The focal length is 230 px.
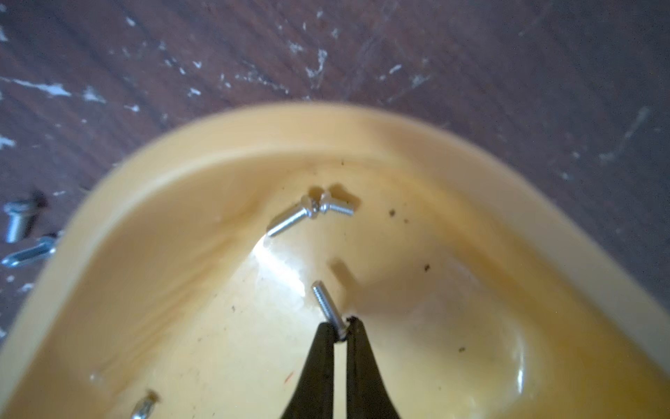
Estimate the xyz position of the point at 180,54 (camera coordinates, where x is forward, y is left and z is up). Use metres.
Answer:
(0.091, 0.060, 0.055)

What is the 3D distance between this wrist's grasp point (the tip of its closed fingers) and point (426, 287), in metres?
0.044

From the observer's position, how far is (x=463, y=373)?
0.108 meters

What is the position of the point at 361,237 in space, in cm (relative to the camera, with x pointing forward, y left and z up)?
(9.8, -1.1, -1.2)

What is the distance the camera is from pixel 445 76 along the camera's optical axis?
0.086 metres

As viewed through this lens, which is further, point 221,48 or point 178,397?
point 178,397

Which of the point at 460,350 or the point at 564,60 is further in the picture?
the point at 460,350

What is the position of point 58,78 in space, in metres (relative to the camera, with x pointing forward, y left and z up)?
(0.097, 0.114, 0.049)

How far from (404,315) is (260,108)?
10.2cm

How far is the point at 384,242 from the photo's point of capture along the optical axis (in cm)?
9.9

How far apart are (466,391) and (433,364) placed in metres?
0.021

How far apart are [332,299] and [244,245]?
45 mm

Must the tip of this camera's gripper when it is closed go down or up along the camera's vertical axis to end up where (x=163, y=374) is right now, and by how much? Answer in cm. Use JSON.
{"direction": "down", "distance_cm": 3.0}

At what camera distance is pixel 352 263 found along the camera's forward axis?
10.1 centimetres

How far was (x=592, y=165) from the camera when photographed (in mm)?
89

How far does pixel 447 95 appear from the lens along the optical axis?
0.087 metres

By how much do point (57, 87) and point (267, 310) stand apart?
12.4cm

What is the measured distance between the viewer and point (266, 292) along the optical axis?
10.7 cm

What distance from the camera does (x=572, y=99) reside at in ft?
0.278

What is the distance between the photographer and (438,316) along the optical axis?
104 mm

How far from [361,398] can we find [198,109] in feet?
0.359

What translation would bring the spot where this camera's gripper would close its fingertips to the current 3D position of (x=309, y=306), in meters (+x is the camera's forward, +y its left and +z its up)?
(0.012, 0.012, 0.008)

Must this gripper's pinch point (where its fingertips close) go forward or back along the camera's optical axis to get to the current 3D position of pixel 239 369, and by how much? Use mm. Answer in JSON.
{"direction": "forward", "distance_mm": 21}
